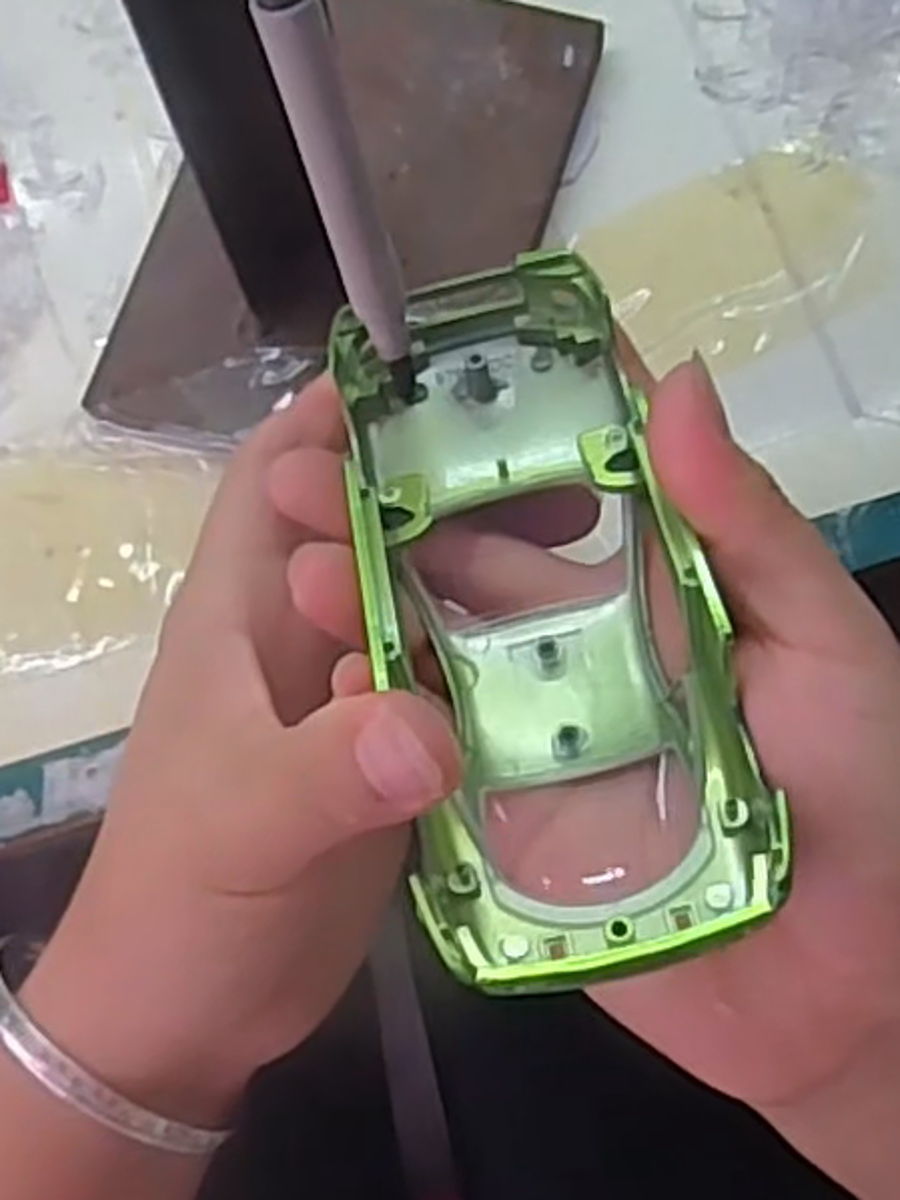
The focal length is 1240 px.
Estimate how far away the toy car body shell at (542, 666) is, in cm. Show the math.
Edge pixels: (431, 290), (633, 974)
Real size ~ 12.3 cm
Size in the image = sqrt((633 - 431)**2 + (974 - 290)**2) = 713 px
Distance = focal length * real size / size in the image = 1240 * 12.3 / 713 = 21.4 cm
